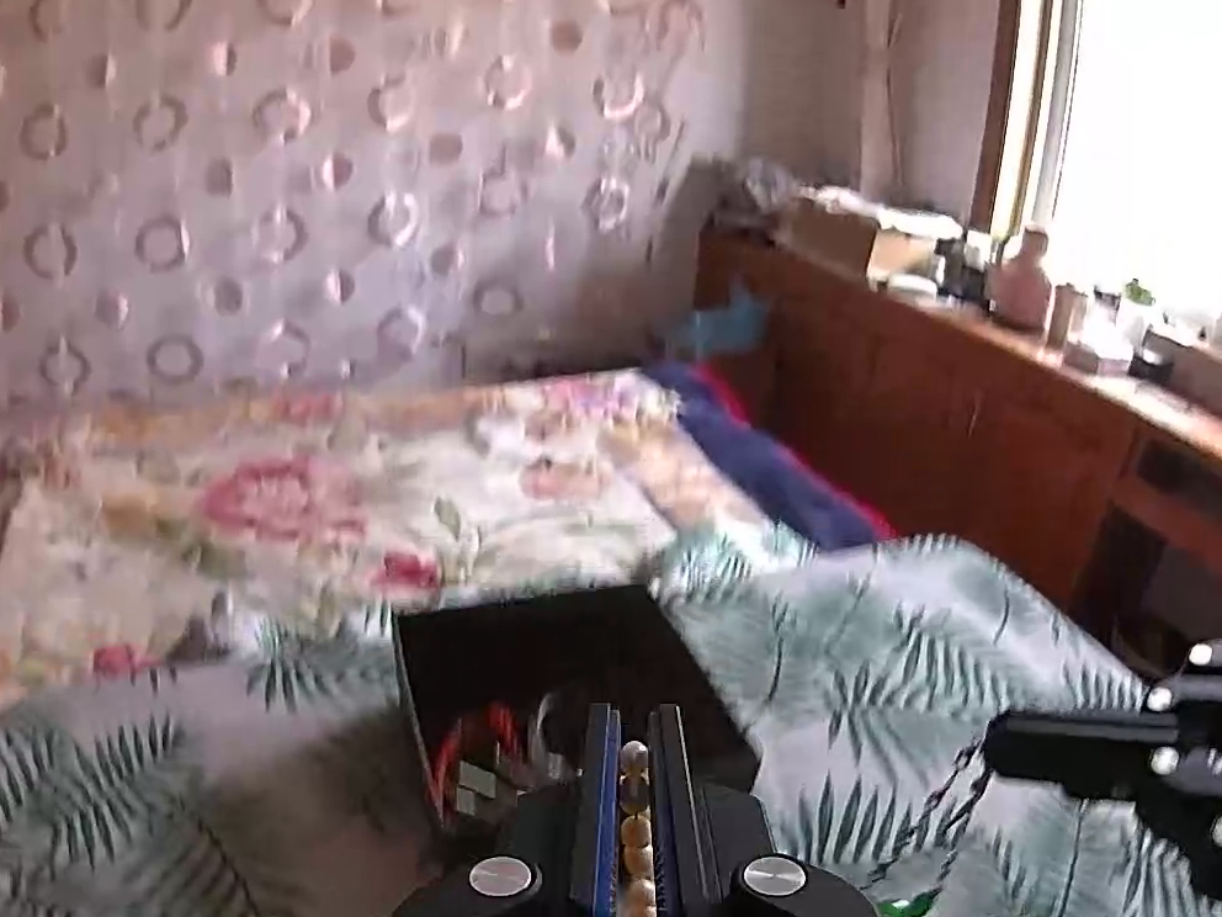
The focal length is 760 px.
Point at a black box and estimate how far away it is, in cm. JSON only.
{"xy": [611, 643], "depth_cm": 37.5}
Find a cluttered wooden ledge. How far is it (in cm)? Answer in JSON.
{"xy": [1179, 498], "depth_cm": 109.0}
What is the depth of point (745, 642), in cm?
43.2
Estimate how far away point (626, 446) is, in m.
1.325
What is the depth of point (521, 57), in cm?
172.9
